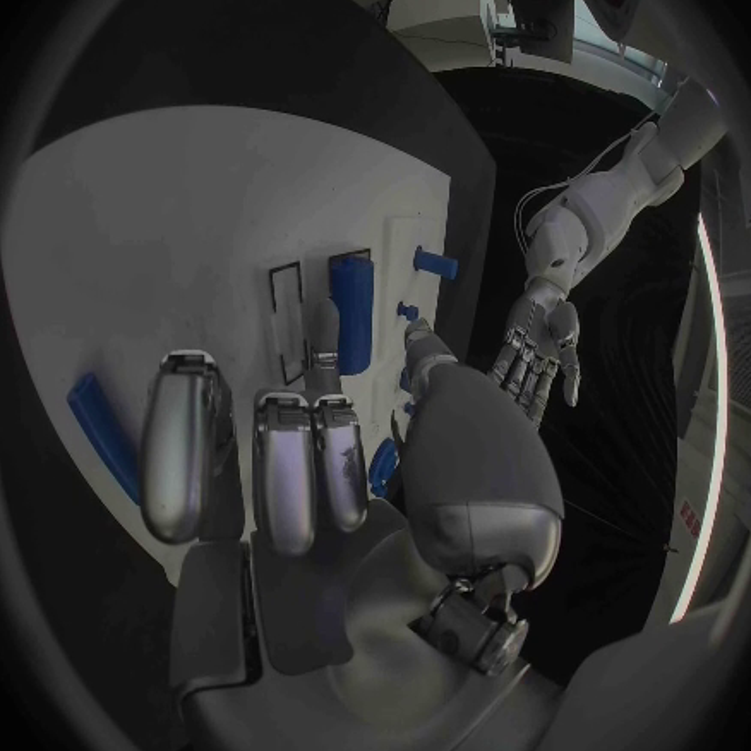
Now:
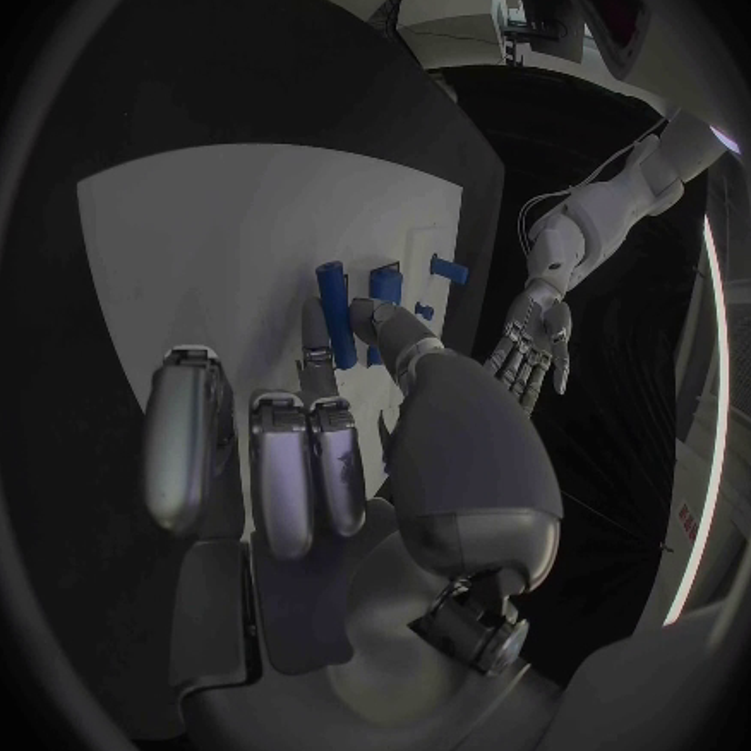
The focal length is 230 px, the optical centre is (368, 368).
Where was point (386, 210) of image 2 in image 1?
[356, 190]
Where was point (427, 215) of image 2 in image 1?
[410, 202]
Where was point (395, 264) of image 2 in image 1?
[364, 252]
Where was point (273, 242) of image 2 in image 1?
[201, 225]
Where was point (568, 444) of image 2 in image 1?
[568, 450]
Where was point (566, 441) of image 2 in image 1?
[567, 446]
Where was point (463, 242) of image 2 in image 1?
[453, 236]
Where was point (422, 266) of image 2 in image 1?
[404, 259]
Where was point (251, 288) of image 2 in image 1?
[174, 283]
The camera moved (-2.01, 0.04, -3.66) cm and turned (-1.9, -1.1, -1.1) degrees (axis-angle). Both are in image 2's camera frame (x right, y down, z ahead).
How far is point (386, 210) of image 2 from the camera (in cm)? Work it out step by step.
In image 1: (356, 190)
Lens distortion: too large to triangulate
Estimated depth ≈ 18.7 cm
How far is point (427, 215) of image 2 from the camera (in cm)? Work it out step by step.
In image 1: (410, 202)
Lens distortion: too large to triangulate
Estimated depth ≈ 24.5 cm
